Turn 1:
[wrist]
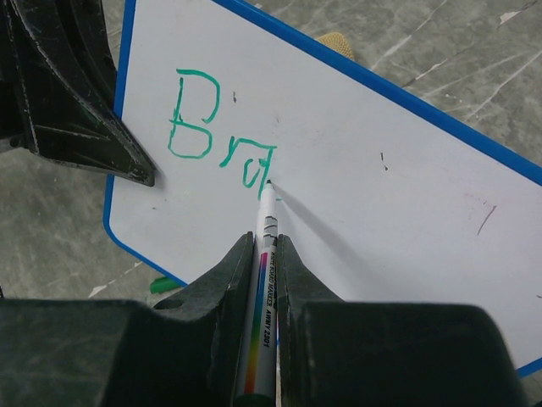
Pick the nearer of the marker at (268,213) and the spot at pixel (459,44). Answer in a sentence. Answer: Of the spot at pixel (459,44) and the marker at (268,213), the one nearer the lens is the marker at (268,213).
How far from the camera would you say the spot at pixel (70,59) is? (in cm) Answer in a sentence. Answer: The spot at pixel (70,59) appears at a camera distance of 19.4 cm.
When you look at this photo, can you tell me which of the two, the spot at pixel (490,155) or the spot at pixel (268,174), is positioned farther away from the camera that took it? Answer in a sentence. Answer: Comparing the spot at pixel (490,155) with the spot at pixel (268,174), the object at greater depth is the spot at pixel (268,174).
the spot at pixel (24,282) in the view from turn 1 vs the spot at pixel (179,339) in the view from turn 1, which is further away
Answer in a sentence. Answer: Between the spot at pixel (24,282) in the view from turn 1 and the spot at pixel (179,339) in the view from turn 1, the more distant from the lens is the spot at pixel (24,282) in the view from turn 1.
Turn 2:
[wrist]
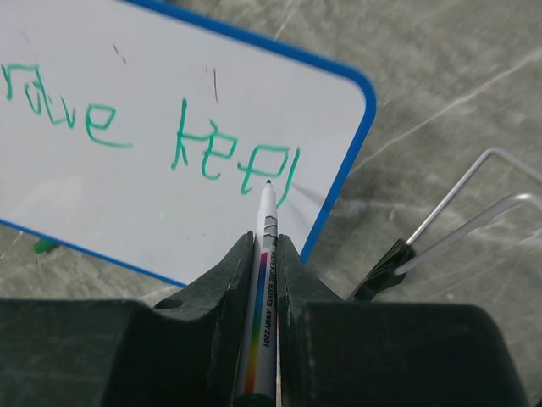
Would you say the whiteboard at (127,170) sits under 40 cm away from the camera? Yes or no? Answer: Yes.
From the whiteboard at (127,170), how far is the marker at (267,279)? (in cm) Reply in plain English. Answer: Straight-line distance, the whiteboard at (127,170) to the marker at (267,279): 16.0 cm.
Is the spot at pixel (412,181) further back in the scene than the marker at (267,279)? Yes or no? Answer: Yes.
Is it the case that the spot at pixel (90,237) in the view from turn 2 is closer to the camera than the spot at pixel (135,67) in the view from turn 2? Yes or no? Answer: No.
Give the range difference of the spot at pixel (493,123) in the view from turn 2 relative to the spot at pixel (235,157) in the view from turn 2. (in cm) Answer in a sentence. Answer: How much farther the spot at pixel (493,123) in the view from turn 2 is than the spot at pixel (235,157) in the view from turn 2 from the camera: 5.4 cm.
